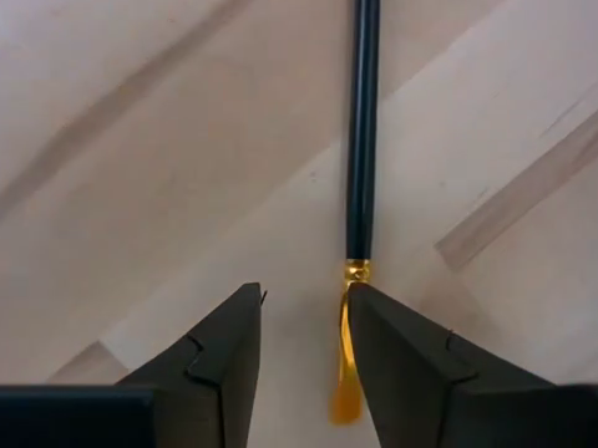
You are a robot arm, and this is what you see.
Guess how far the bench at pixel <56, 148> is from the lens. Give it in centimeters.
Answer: The distance from the camera to the bench at pixel <56, 148> is 11.4 cm.
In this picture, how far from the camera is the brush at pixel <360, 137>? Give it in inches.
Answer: The camera is separated from the brush at pixel <360, 137> by 4.7 in.
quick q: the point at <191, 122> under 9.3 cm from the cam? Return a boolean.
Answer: false
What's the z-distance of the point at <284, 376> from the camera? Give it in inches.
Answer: Seen from the camera, the point at <284, 376> lies at a depth of 5.1 in.
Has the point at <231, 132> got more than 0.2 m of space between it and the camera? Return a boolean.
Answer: false
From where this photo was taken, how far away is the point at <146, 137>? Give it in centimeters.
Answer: The camera sees the point at <146, 137> at a depth of 11.7 cm.
